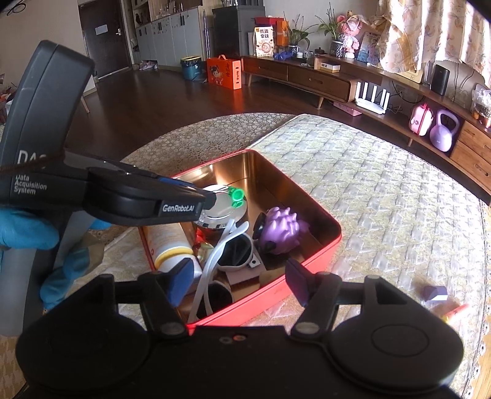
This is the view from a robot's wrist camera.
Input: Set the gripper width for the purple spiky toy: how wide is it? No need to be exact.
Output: 4 cm.
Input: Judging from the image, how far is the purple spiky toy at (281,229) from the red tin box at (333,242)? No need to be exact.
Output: 6 cm.
